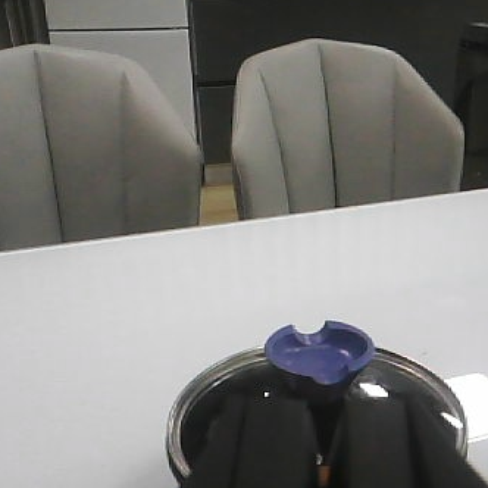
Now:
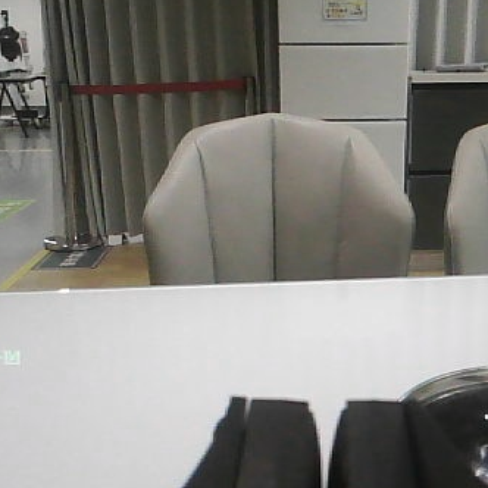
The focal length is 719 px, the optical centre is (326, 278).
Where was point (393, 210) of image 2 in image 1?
[178, 146]
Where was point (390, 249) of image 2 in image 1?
[179, 185]
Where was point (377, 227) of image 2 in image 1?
[163, 164]
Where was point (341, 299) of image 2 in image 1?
[129, 258]
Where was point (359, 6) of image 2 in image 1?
out of view
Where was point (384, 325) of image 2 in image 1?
[173, 284]
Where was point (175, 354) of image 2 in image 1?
out of view
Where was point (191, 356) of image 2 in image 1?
out of view
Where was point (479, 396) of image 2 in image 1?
[254, 374]
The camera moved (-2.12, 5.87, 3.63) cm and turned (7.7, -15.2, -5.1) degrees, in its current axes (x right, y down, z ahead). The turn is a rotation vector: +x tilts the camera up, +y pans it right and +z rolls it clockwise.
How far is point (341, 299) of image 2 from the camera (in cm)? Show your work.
In image 1: (129, 258)
Lens distortion: small
Without the rotation = (129, 258) rotated by (-7.7, 15.2, 5.1) degrees = (322, 346)
Shift in y = 346 - 299 = 47 px
Pixels from centre = 346 - 278 = 68 px
Depth = (focal length · move down - pixels from centre · move ahead) / shift = (719 · 5.87 - 68 · 3.63) / 47 = (4220.53 - 246.84) / 47 = 3973.69 / 47 = 84.5 cm
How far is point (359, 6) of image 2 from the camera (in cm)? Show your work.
In image 1: out of view, so can't triangulate
Depth by eye ≈ 312.3 cm
